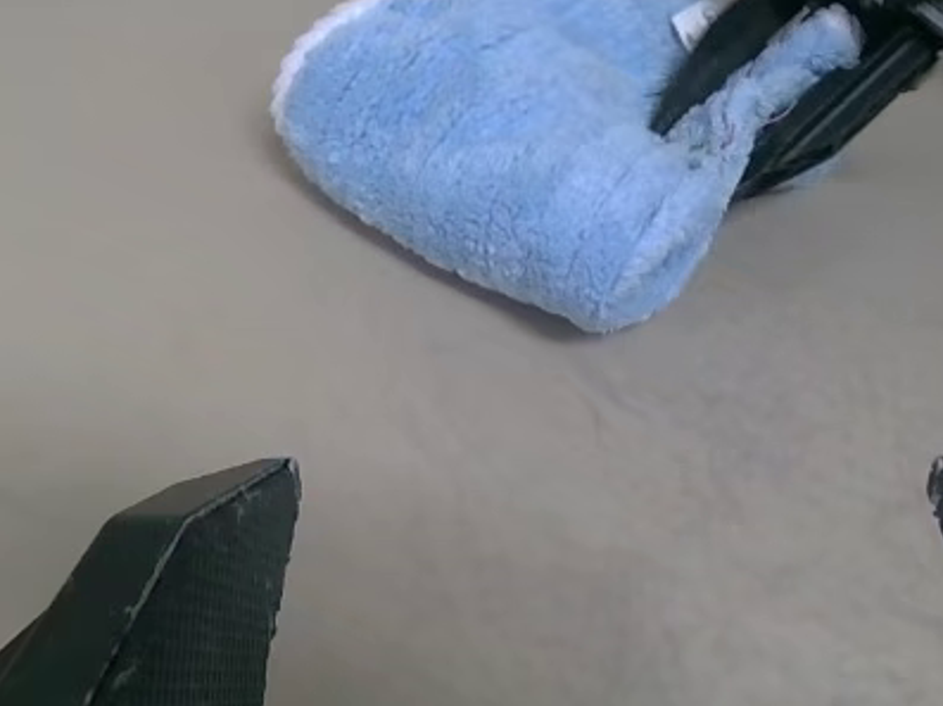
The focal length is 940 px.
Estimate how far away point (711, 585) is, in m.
0.194
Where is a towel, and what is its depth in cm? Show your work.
Location: (466, 108)
Opposite edges: (275, 83), (739, 175)
Span in pixels = sqrt((739 - 275)^2 + (175 - 83)^2) = 473 px
Actual span: about 12.4 cm
Distance from the camera = focal length * actual span / span in pixels = 940 * 12.4 / 473 = 24.6 cm
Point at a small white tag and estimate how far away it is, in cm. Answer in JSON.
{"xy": [694, 20], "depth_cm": 28.6}
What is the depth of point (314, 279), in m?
0.231
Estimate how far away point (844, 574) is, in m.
0.201
